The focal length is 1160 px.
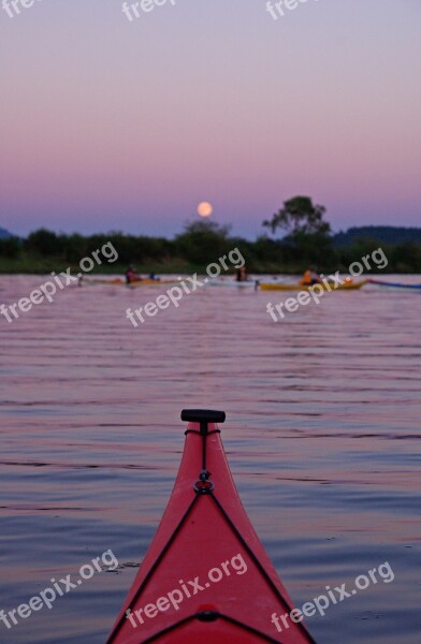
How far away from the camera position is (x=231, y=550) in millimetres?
5566

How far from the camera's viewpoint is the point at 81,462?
36.4 ft

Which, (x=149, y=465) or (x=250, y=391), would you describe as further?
(x=250, y=391)

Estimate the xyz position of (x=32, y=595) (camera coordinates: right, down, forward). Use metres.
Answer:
(-1.06, 1.64, 6.93)

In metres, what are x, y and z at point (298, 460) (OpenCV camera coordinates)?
(0.85, 1.35, 11.27)

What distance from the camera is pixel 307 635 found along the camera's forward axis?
5.03m

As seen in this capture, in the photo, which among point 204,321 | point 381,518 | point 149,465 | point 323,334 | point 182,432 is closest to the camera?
point 381,518

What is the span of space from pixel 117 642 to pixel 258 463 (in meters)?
6.17

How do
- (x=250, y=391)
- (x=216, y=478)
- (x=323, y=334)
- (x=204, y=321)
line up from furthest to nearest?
1. (x=204, y=321)
2. (x=323, y=334)
3. (x=250, y=391)
4. (x=216, y=478)

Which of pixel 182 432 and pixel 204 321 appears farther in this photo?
pixel 204 321

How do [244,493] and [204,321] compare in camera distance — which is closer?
[244,493]

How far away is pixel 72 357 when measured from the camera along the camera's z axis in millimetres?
22266

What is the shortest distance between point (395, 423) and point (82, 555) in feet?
22.0

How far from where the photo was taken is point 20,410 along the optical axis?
14625 mm

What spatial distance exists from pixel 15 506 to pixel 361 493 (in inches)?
114

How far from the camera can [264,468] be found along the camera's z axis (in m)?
10.9

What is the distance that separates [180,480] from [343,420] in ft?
26.6

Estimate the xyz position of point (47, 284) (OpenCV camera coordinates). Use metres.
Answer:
(-10.08, -2.29, 71.62)

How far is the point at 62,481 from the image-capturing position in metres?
10.2

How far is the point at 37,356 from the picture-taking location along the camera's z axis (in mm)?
22375

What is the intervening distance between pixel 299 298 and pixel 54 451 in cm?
4756

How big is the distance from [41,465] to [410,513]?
3.67 metres

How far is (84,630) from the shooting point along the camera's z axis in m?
6.32
